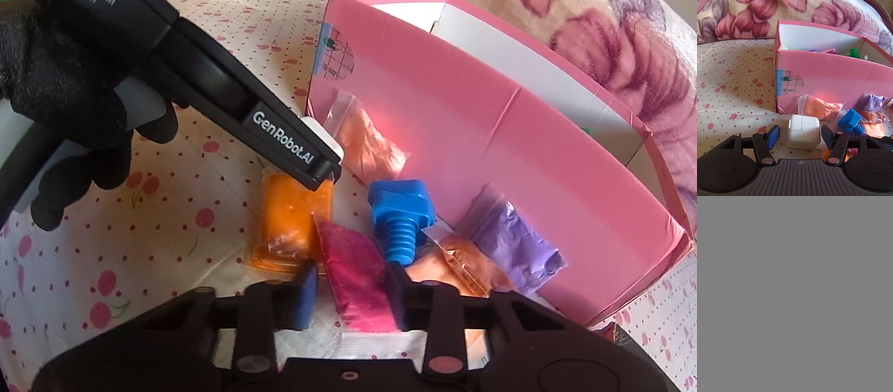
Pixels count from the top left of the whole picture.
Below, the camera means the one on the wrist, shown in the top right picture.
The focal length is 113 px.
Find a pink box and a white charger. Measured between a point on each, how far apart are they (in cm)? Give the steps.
Pink box: at (832, 78), depth ≈ 13.8 cm
White charger: at (803, 133), depth ≈ 13.8 cm
Offset in the image plane ≈ 7.9 cm
Depth offset = 13.8 − 13.8 = 0.0 cm
Straight-line distance = √(offset in the image plane² + depth offset²) = √(7.9² + 0.0²) = 7.9 cm
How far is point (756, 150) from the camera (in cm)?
7.1
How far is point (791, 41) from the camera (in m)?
0.27
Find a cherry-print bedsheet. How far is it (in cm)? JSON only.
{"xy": [718, 84], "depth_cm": 20.4}
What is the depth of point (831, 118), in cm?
17.6
